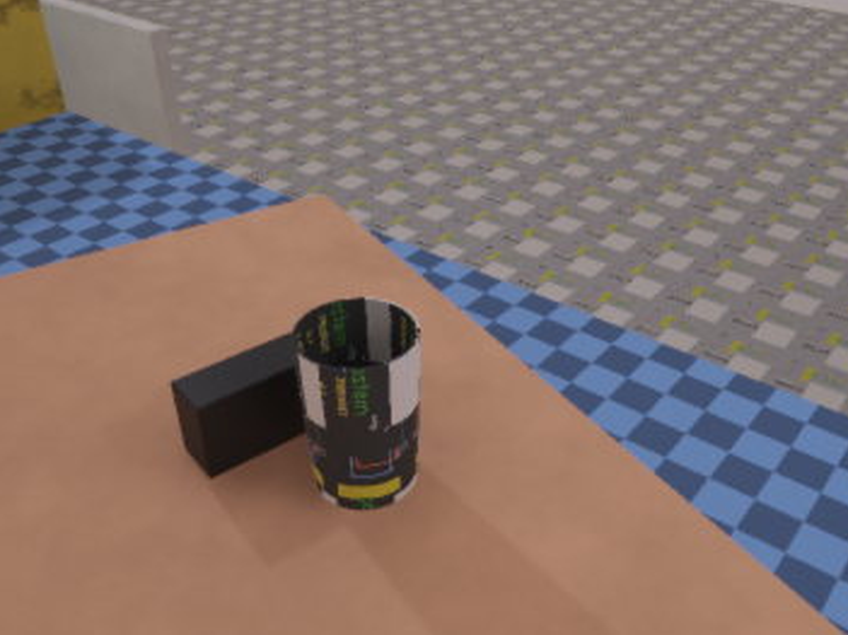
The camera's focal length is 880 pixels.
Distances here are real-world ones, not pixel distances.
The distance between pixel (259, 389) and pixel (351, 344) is 0.043 metres.
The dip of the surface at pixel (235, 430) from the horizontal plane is 90°.
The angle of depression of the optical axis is 34°.
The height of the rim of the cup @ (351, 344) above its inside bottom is 0.071 metres.
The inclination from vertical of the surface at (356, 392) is 1°.
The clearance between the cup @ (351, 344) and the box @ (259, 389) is 0.015 metres.
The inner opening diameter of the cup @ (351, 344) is 0.046 metres.
